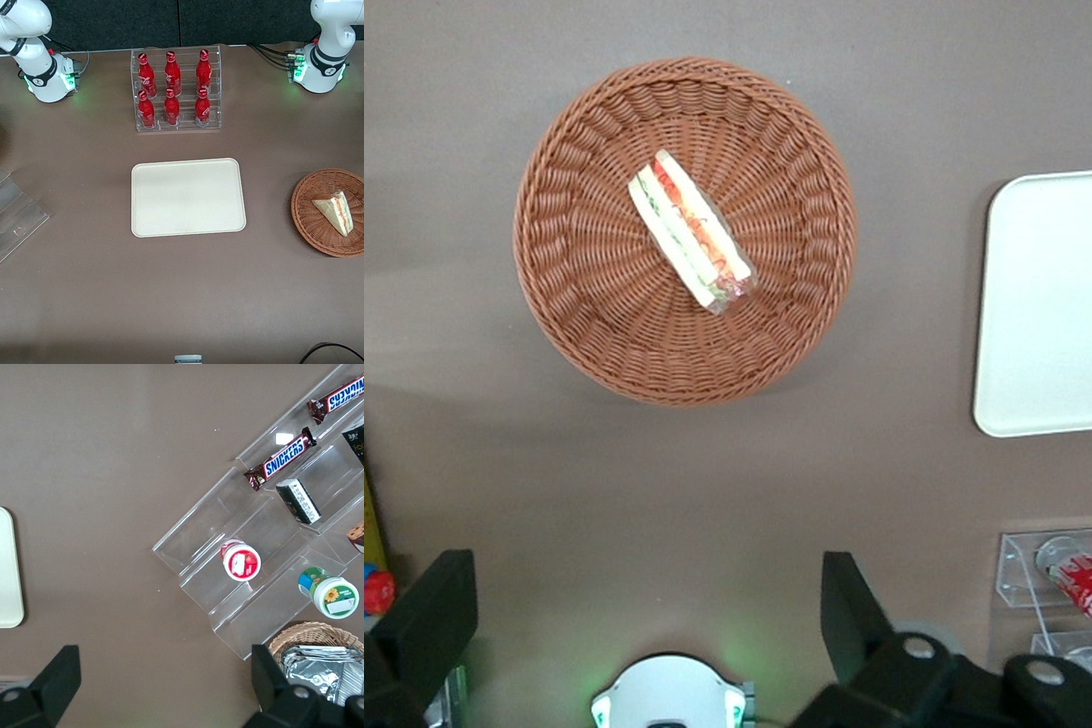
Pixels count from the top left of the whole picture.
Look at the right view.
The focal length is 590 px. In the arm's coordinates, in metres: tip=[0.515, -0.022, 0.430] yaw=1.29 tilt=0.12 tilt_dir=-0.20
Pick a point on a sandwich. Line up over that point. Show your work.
Sandwich: pixel (690, 231)
Going straight down, the gripper lands at: (677, 302)
Error right in the image ≈ 0.013 m
Error up in the image ≈ 0.071 m
Image right, in the arm's axes = (cos(yaw), sin(yaw)) = (cos(1.29), sin(1.29)) = (0.277, 0.961)
Image up, in the arm's axes = (-sin(yaw), cos(yaw)) = (-0.961, 0.277)
Move = error right × image right + error up × image up = 0.013 × (0.277, 0.961) + 0.071 × (-0.961, 0.277) = (-0.065, 0.032) m
New position = tip + move = (0.515, -0.022) + (-0.065, 0.032) = (0.450, 0.010) m
Length of the move = √((-0.065)² + 0.032²) = 0.072 m
Already lined up (within 0.02 m)? 0.072 ≥ 0.02, so no
